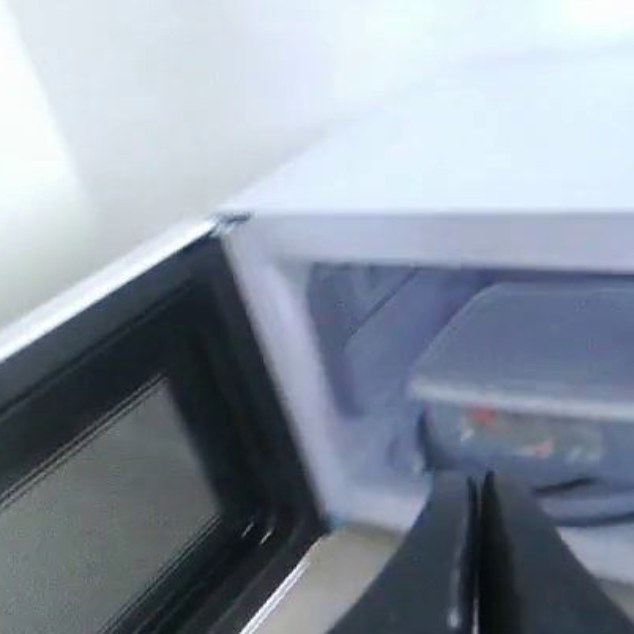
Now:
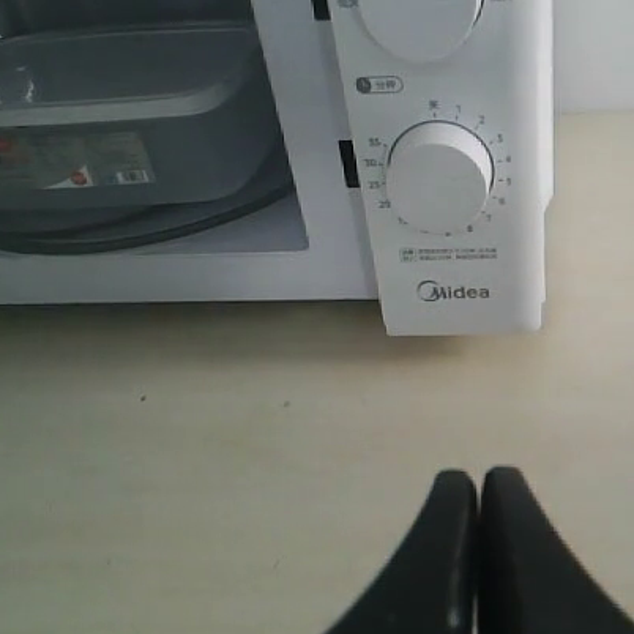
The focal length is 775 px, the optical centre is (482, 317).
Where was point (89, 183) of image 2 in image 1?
[546, 455]
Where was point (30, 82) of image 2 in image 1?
[510, 357]
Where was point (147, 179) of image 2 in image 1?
[595, 460]
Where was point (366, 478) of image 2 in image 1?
out of view
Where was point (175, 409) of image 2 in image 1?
out of view
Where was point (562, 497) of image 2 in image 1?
out of view
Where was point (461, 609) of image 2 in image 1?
on the gripper
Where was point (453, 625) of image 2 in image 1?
on the gripper
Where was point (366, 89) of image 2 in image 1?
out of view
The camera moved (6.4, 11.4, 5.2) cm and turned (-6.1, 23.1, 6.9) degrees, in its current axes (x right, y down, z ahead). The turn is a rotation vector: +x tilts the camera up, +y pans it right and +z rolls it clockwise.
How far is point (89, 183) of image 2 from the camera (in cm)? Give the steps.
Match in image 1: (546, 455)
Lens distortion: small
Corrected for the turn = (546, 455) rotated by (6.1, -23.1, -6.9) degrees = (238, 385)
Disparity in y = 385 - 183 = 202 px
Pixels from centre = 385 - 317 = 68 px
Depth = (focal length * move down - pixels from centre * move ahead) / disparity = (775 * 11.4 - 68 * 5.2) / 202 = (8835 - 353.6) / 202 = 8481.4 / 202 = 42.0 cm
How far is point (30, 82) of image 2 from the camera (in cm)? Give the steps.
Match in image 1: (510, 357)
Lens distortion: small
Corrected for the turn = (510, 357) rotated by (6.1, -23.1, -6.9) degrees = (184, 289)
Disparity in y = 289 - 82 = 207 px
Pixels from centre = 289 - 317 = -28 px
Depth = (focal length * move down - pixels from centre * move ahead) / disparity = (775 * 11.4 - (-28) * 5.2) / 207 = (8835 - (-145.6)) / 207 = 8980.6 / 207 = 43.4 cm
